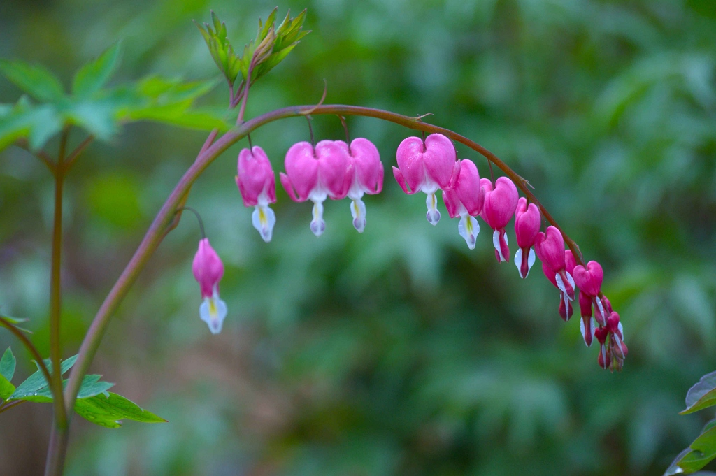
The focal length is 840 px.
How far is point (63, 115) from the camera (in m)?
0.215
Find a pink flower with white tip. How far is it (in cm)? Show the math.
Location: (258, 188)
Endpoints: (250, 149), (268, 242)
Size in pixels = sqrt((268 - 250)^2 + (242 - 149)^2) = 95 px
Actual size ≈ 2.9 cm
Depth = focal length * actual size / size in pixels = 840 * 2.9 / 95 = 25.6 cm
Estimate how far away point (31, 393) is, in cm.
25.8
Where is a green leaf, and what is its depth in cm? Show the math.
Location: (84, 392)
Endpoints: (12, 398), (113, 384)
Size in pixels = sqrt((113 - 12)^2 + (398 - 384)^2) = 102 px
Actual size ≈ 3.1 cm
Depth = focal length * actual size / size in pixels = 840 * 3.1 / 102 = 25.5 cm
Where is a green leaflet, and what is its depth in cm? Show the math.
Location: (113, 411)
Endpoints: (75, 406), (166, 420)
Size in pixels = sqrt((166 - 75)^2 + (420 - 406)^2) = 92 px
Actual size ≈ 3.0 cm
Depth = focal length * actual size / size in pixels = 840 * 3.0 / 92 = 27.4 cm
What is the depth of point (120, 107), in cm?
21.8
